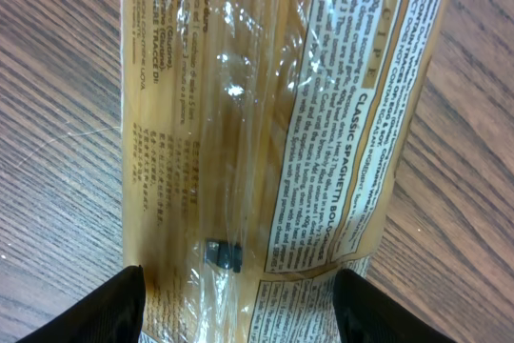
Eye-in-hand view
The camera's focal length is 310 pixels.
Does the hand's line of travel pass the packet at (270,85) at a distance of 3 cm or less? No
